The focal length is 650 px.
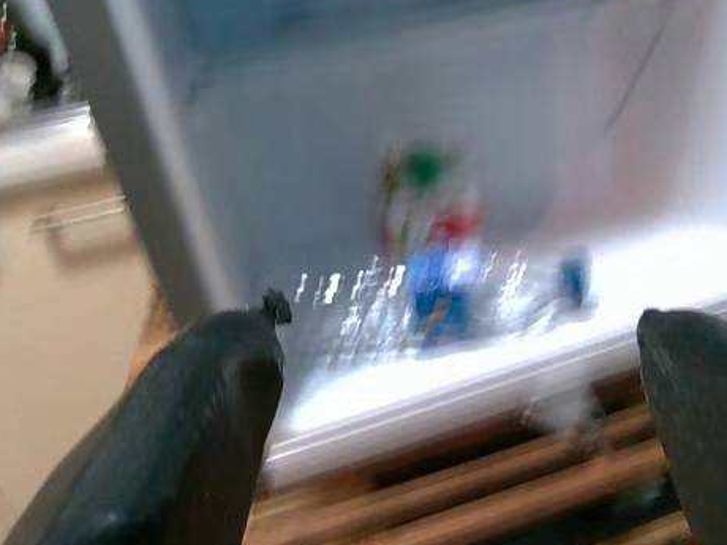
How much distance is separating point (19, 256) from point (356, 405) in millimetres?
528

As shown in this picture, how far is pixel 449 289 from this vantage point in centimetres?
42.4

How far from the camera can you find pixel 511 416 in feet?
1.32

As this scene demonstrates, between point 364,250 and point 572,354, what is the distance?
0.634ft

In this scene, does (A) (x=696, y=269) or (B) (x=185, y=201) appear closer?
(B) (x=185, y=201)

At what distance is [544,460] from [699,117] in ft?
0.90

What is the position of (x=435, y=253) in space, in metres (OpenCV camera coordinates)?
(0.052, -0.013, 0.459)

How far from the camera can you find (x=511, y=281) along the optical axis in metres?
0.46

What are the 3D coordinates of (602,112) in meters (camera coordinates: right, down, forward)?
(0.207, -0.138, 0.537)

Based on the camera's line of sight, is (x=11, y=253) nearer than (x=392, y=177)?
No

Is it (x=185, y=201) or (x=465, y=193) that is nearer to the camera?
(x=185, y=201)

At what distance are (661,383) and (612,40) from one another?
0.48 m

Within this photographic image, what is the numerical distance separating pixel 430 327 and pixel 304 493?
131 mm

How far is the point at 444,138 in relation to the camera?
0.50 metres

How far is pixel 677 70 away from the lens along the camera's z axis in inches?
17.98

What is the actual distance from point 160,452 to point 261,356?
0.03 meters

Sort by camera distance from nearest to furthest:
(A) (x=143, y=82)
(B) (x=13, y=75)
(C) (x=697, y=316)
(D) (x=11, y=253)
(C) (x=697, y=316)
(A) (x=143, y=82)
(D) (x=11, y=253)
(B) (x=13, y=75)

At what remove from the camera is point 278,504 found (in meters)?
0.39

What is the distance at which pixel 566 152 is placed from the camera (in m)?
0.55

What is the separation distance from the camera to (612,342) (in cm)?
40.5

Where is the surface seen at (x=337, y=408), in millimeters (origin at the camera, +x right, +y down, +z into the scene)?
(-15, 82, 387)

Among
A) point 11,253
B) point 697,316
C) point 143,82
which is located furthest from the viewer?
point 11,253

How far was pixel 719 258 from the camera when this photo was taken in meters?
0.45
